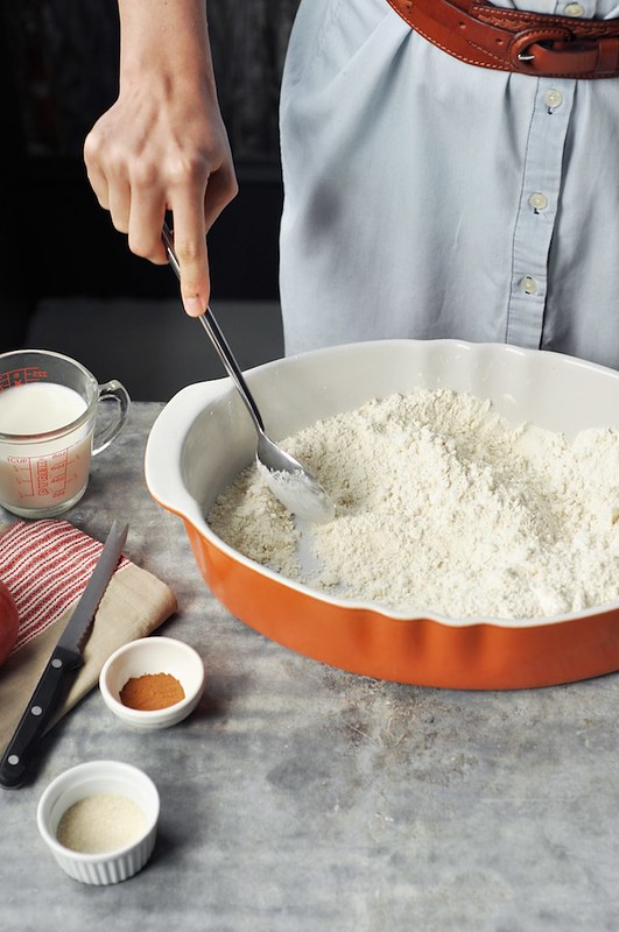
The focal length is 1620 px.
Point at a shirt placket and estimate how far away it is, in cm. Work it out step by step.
Position in the image: (539, 211)
Endpoints: (520, 344), (555, 80)
Size in the image = sqrt((555 - 520)^2 + (344 - 80)^2) = 266 px
True size ≈ 18.7 cm
Distance = focal length * true size / size in the image = 1620 * 18.7 / 266 = 113.9 cm
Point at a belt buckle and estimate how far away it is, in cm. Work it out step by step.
Position in the image: (536, 39)
Endpoints: (510, 54), (570, 32)
Size in the image = sqrt((570 - 510)^2 + (54 - 32)^2) = 64 px
True size ≈ 4.2 cm
Distance = focal length * true size / size in the image = 1620 * 4.2 / 64 = 106.3 cm
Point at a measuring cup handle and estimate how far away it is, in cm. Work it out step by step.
Position in the image: (121, 414)
Endpoints: (95, 456), (119, 382)
Size in the image = sqrt((119 - 95)^2 + (456 - 382)^2) = 78 px
True size ≈ 5.6 cm
Distance = focal length * true size / size in the image = 1620 * 5.6 / 78 = 116.3 cm
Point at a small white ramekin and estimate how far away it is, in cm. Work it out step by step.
Position in the image: (84, 789)
Endpoints: (96, 761), (103, 883)
Size in the image = sqrt((103 - 96)^2 + (883 - 761)^2) = 122 px
True size ≈ 6.7 cm
Distance = focal length * true size / size in the image = 1620 * 6.7 / 122 = 89.0 cm
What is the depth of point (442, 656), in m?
0.95
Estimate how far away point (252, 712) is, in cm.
96.9
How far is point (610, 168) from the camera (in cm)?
110.8
